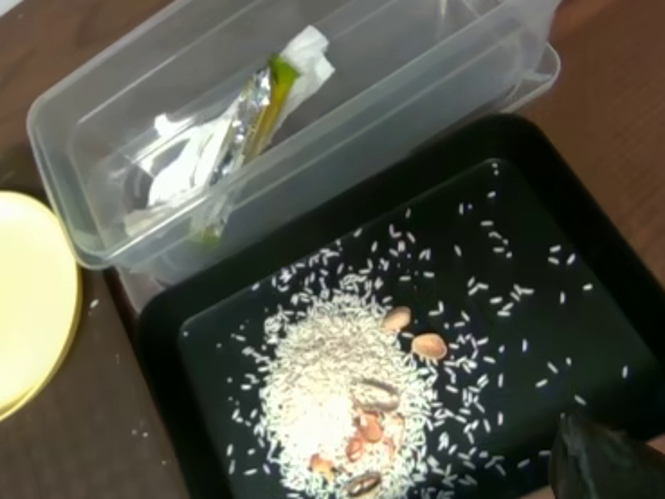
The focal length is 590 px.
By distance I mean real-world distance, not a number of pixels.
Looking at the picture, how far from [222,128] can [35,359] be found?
0.703 feet

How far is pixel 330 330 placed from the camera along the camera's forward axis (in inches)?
14.48

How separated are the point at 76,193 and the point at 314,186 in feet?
0.487

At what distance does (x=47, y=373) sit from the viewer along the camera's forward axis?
0.386 meters

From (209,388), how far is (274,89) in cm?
19.8

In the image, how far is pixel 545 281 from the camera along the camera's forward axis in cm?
35.1

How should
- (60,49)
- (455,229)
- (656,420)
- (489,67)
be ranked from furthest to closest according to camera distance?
1. (60,49)
2. (455,229)
3. (489,67)
4. (656,420)

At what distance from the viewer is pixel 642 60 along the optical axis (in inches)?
15.27

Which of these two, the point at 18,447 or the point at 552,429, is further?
the point at 18,447

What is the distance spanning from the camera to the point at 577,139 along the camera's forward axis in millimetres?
380

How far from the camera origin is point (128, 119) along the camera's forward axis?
393 mm

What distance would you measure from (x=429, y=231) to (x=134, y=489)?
249 mm

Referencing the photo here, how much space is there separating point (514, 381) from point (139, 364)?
220 millimetres

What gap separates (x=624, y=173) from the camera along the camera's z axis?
1.206 feet

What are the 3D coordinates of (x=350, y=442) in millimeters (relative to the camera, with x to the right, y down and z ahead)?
(9, 112, 346)

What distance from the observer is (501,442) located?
0.331m

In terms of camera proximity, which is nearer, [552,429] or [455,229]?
[552,429]

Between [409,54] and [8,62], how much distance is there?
36.5 centimetres

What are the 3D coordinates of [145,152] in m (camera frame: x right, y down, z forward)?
(-0.137, -0.071, 0.412)

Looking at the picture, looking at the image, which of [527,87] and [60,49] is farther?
[60,49]

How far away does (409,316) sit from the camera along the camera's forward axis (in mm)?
360

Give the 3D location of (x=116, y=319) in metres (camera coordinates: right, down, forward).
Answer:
(-0.154, 0.050, 0.400)

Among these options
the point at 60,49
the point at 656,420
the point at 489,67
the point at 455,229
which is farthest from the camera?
the point at 60,49
